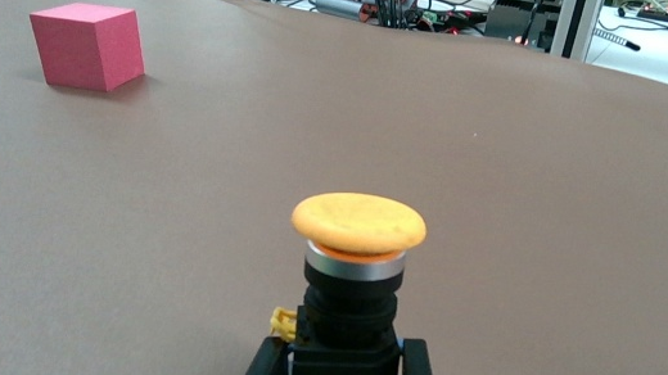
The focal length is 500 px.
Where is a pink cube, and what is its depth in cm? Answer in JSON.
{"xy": [86, 41], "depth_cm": 40.7}
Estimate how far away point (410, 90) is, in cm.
50.2
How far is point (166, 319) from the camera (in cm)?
21.4
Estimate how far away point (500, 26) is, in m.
0.73
